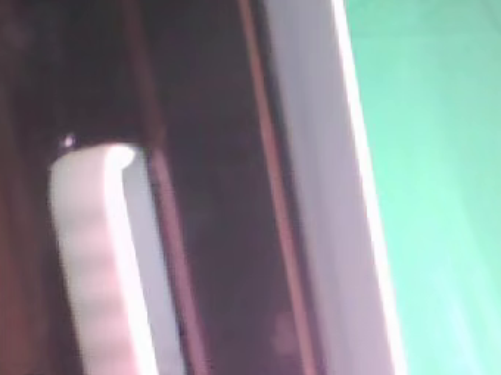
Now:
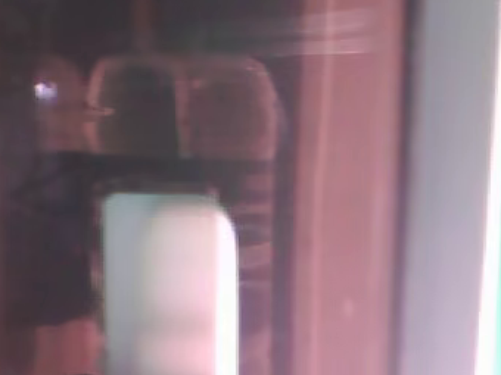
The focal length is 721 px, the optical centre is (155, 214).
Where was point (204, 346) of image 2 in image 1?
[114, 238]
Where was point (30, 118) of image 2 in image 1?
out of view
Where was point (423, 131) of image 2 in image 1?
[280, 59]
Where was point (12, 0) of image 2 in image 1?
out of view
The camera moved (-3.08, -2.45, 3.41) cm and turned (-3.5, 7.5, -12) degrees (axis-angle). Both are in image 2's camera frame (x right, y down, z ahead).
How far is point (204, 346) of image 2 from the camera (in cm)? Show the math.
Match in image 1: (114, 238)
Lens distortion: small
With the camera's turn undone = (114, 238) rotated by (3.5, -7.5, 12) degrees = (19, 175)
Disparity in x = 19 - 204 = -185 px
Pixels from centre = 19 - 155 = -136 px
Depth = (focal length · move right - pixels from centre · move ahead) / disparity = (721 · (-3.08) - (-136) · 3.41) / (-185) = (-2220.68 - (-463.76)) / (-185) = -1756.92 / (-185) = 9.5 cm
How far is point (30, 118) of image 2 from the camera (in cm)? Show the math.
Match in image 1: out of view, so can't triangulate
Depth ≈ 13.0 cm
